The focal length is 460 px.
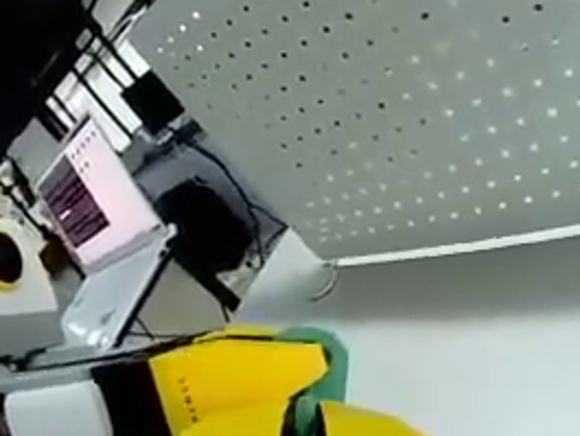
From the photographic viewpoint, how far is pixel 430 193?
41.5 centimetres

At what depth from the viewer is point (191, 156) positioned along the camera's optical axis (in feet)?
9.131

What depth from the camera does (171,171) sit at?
2.921m

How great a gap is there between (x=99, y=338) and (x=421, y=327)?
48.0 centimetres

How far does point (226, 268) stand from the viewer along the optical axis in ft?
9.600

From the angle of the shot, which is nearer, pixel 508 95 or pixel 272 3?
pixel 508 95

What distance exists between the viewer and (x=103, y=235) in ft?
2.767

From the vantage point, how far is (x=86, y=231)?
0.868 m

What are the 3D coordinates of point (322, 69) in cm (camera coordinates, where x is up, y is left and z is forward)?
(12.3, -2.7, 37.0)

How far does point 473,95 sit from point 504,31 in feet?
0.194

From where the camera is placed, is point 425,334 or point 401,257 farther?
point 401,257

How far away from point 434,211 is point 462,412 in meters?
0.194

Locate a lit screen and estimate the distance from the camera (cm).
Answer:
[95,196], 79.8 cm

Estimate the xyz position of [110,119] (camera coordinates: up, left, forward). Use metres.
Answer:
(1.187, 2.214, 5.317)

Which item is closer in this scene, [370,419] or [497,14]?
[370,419]

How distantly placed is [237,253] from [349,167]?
252.1 cm

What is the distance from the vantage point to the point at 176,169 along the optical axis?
2898 mm

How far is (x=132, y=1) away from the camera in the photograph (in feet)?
14.803
